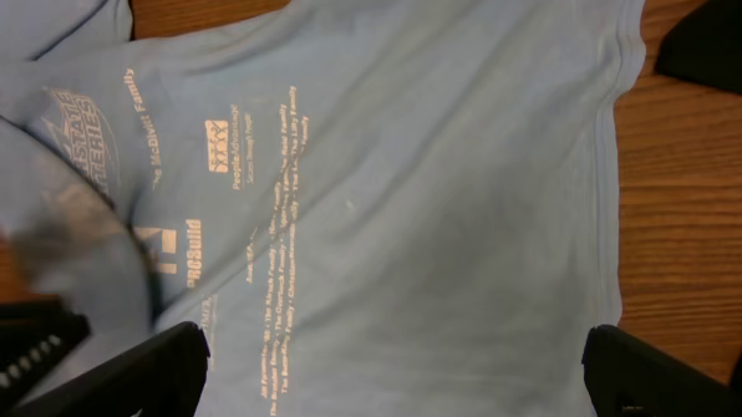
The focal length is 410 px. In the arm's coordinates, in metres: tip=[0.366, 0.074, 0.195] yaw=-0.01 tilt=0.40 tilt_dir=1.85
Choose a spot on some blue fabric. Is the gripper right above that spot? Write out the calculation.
Blue fabric: at (344, 151)
Where the gripper would land: (428, 232)
Offset right in the picture ≈ -0.064 m
Offset up in the picture ≈ 0.059 m
Picture right, in the arm's axes = (cos(yaw), sin(yaw)) = (cos(-0.01), sin(-0.01)) = (1.000, -0.010)
Picture up, in the arm's axes = (-sin(yaw), cos(yaw)) = (0.010, 1.000)
Move = offset right × picture right + offset up × picture up = -0.064 × (1.000, -0.010) + 0.059 × (0.010, 1.000) = (-0.063, 0.060) m
Goal = tip + move = (0.366, 0.074) + (-0.063, 0.060) = (0.303, 0.134) m
Distance to move = √((-0.063)² + 0.060²) = 0.087 m
Lined up (within 0.02 m)? 0.087 ≥ 0.02, so no
